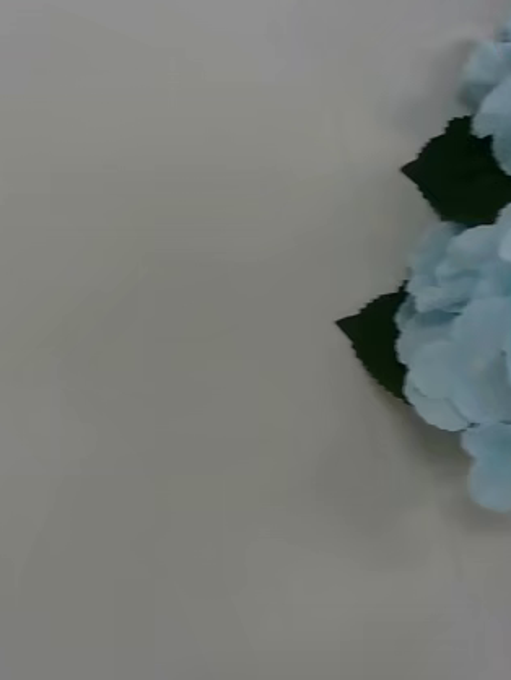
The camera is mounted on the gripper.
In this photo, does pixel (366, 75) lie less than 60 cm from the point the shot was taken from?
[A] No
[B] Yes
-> [B] Yes
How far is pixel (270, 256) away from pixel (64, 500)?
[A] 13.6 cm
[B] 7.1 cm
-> [A] 13.6 cm
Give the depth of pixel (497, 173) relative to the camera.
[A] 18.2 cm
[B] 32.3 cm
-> [B] 32.3 cm
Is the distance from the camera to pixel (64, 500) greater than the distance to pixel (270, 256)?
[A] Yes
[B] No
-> [B] No
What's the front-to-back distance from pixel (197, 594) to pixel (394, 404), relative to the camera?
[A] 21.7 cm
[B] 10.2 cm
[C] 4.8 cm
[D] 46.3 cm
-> [C] 4.8 cm
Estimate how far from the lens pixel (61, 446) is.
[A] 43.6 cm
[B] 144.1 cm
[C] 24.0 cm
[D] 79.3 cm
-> [C] 24.0 cm
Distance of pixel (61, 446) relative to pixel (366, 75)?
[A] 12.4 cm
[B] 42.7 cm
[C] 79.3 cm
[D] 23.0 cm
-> [D] 23.0 cm
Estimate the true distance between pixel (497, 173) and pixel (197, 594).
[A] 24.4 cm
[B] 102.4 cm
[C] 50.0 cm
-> [A] 24.4 cm
